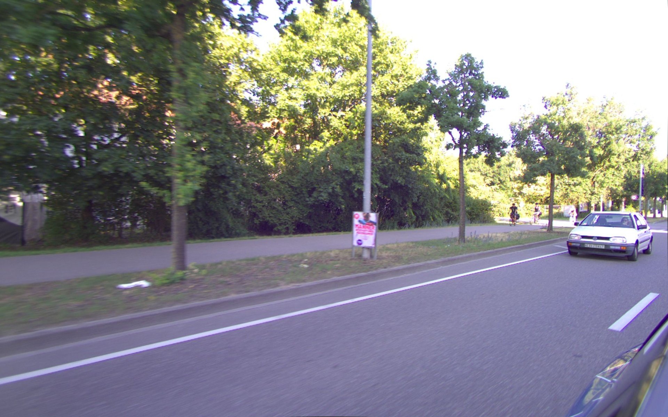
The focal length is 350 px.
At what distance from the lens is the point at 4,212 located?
13.3m

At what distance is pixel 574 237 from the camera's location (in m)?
10.8

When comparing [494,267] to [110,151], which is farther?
[110,151]

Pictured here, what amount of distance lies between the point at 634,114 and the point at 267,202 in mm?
26954

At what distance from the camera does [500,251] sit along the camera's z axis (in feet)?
36.2

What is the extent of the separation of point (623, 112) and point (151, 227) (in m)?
31.2

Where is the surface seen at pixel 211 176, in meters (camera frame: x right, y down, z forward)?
(-4.03, -0.93, 11.76)

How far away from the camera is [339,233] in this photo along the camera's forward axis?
14361 millimetres

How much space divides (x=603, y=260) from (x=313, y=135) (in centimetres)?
1470

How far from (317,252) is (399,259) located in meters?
2.22

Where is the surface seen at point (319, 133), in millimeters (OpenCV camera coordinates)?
(-578, -4023, 20253)

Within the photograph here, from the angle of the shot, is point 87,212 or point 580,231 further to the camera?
point 87,212

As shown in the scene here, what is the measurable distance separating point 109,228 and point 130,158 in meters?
7.89

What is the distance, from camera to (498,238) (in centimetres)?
1387

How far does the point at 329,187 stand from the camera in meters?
15.7

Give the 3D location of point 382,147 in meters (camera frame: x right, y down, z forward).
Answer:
(3.19, -3.27, 20.64)

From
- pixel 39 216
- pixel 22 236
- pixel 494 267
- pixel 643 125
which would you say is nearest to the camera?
pixel 494 267

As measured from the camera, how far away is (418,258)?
8722 millimetres

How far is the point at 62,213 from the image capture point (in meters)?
14.6

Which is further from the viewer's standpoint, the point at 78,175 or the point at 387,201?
the point at 387,201

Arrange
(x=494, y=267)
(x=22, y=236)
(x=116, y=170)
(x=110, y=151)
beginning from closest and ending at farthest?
1. (x=494, y=267)
2. (x=110, y=151)
3. (x=116, y=170)
4. (x=22, y=236)

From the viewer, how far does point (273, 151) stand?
18055mm

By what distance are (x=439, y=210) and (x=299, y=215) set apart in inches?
552
